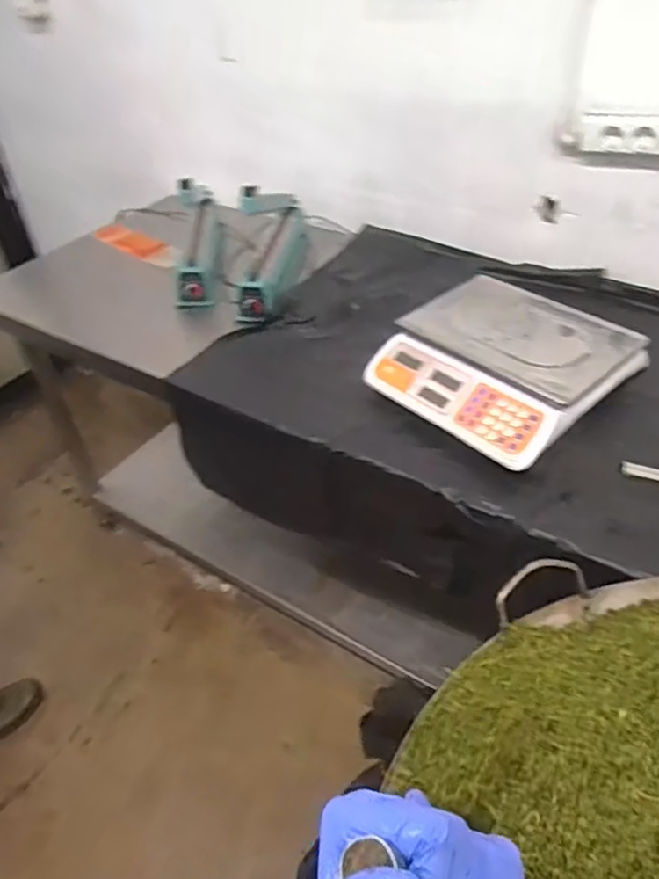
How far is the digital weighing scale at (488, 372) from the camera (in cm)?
100.9
